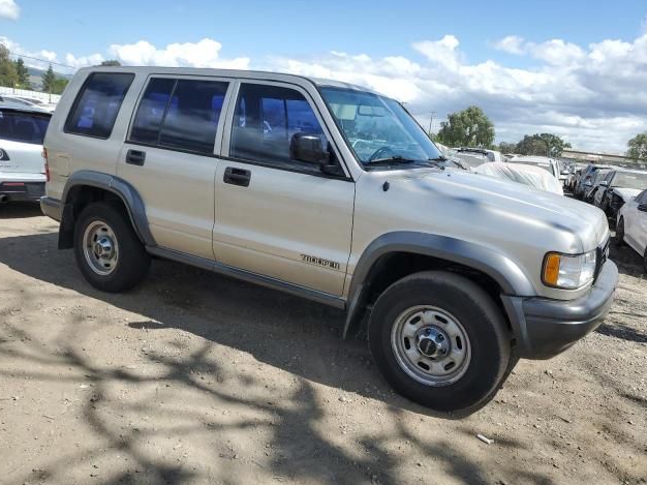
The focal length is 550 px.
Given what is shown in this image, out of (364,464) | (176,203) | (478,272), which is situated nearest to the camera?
(364,464)

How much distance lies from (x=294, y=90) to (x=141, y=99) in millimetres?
1514

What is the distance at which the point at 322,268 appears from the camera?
386 centimetres

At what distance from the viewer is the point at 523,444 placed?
3.29 metres

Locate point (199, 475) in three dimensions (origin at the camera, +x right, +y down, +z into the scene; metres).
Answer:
(-0.61, 1.15, 2.74)

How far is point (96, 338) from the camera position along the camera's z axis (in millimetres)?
4160

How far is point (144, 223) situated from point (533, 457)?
341 cm

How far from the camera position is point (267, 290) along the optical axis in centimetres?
554

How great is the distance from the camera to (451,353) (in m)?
3.48

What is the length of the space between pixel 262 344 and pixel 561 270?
224 centimetres

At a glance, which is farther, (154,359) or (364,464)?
(154,359)

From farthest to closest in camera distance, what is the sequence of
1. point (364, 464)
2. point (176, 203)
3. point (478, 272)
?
point (176, 203)
point (478, 272)
point (364, 464)

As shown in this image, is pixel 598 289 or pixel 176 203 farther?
pixel 176 203

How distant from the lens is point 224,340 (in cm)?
431

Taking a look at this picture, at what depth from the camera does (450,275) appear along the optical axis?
345cm

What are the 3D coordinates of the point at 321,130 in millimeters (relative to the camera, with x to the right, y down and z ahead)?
(-11, -778, 3859)

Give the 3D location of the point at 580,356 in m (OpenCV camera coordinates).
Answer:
(2.13, 0.94, 4.61)

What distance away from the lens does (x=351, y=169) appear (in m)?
3.72

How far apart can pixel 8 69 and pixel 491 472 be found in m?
93.0

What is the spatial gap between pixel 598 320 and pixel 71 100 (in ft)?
15.6

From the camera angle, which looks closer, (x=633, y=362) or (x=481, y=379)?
(x=481, y=379)

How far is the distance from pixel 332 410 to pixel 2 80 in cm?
8895

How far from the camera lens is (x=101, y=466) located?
2.73 meters
